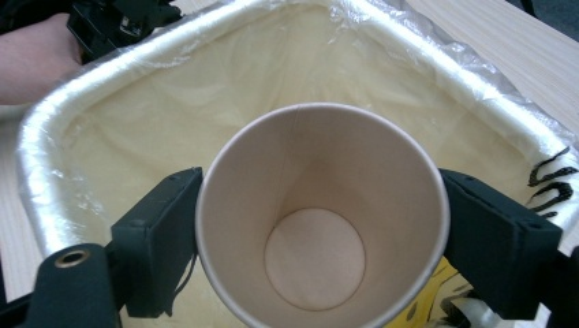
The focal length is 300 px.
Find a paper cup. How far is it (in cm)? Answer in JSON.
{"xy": [322, 223], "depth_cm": 15.8}
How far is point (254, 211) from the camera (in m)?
0.123
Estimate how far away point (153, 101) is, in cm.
14.7
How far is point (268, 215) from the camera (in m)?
0.142
